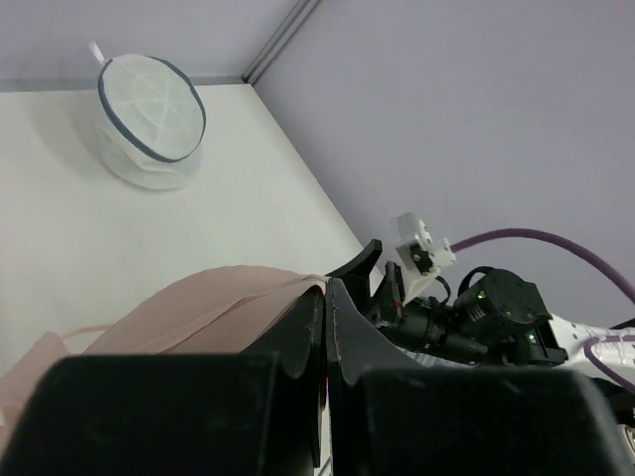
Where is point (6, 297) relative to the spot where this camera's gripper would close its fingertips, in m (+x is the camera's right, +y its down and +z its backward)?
(-0.349, 0.046, -0.273)

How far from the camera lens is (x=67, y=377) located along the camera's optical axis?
0.034 meters

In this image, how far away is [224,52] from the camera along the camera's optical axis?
0.821 m

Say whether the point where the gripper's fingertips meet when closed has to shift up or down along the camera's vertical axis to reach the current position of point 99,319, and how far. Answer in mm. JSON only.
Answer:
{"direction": "down", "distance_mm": 81}

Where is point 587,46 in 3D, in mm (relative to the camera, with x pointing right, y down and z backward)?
(432, -314, -624)

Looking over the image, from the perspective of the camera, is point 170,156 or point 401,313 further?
point 170,156

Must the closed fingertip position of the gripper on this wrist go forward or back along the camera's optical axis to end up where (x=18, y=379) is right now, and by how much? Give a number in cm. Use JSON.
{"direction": "forward", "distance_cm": 24.3}

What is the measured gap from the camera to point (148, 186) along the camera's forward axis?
59.0 centimetres

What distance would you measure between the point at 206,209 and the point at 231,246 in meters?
0.076

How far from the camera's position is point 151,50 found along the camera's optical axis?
2.215 ft

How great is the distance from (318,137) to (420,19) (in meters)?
0.330

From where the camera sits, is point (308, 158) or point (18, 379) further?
point (308, 158)

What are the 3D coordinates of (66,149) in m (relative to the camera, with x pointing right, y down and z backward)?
(-0.366, -0.128, -0.550)

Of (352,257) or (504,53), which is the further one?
(352,257)

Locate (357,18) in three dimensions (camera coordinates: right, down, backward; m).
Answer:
(0.073, -0.455, -0.794)

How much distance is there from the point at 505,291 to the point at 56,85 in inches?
26.92

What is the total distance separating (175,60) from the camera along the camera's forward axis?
744 millimetres

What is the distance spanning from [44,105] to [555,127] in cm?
83.2

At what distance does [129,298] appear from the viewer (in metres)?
0.510

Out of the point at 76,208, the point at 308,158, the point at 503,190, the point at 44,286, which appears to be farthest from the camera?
the point at 308,158

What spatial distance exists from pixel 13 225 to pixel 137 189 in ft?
0.560

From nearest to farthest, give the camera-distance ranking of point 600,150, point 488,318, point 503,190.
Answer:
point 488,318 < point 600,150 < point 503,190

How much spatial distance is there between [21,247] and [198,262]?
0.225 m

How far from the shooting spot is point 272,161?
85.2 centimetres

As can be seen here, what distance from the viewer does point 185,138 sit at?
56.9 cm

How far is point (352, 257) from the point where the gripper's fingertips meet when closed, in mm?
738

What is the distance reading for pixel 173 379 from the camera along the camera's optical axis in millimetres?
33
